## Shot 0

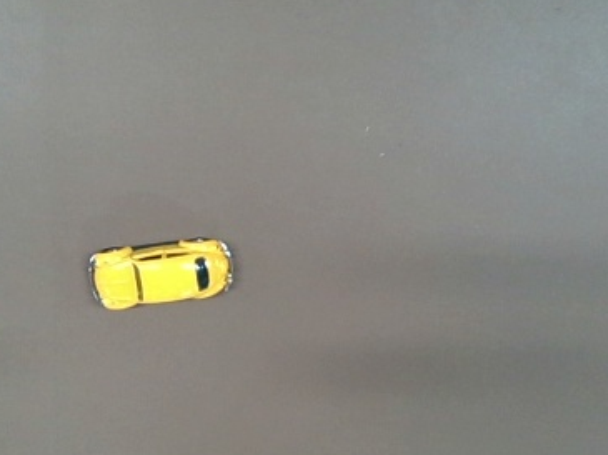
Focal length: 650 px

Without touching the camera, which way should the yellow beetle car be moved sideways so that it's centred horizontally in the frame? right
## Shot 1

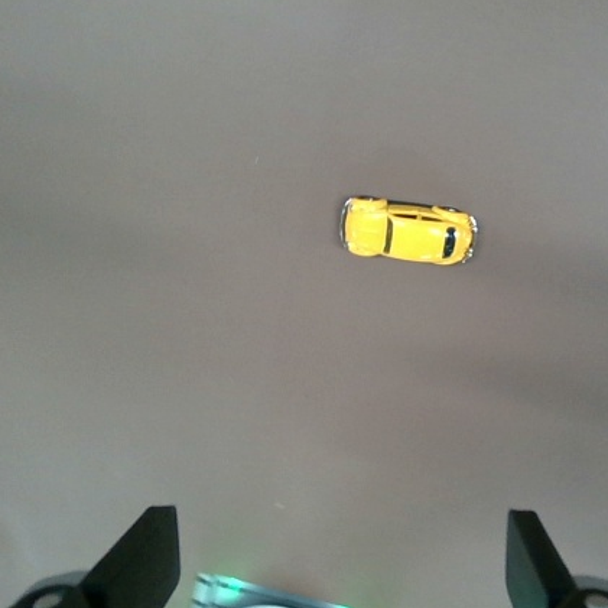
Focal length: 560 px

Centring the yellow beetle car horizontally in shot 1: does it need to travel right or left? left
